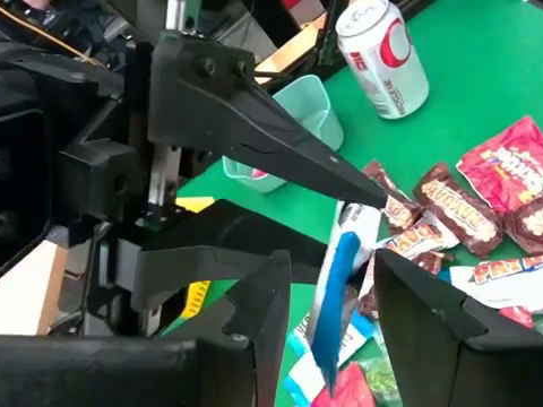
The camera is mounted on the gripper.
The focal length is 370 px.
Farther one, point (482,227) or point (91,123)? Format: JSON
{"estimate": "point (482,227)"}

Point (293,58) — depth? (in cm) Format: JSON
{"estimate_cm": 58.9}

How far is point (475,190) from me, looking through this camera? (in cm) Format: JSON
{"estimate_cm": 31.5}

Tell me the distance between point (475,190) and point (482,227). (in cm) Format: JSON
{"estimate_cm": 4.7}

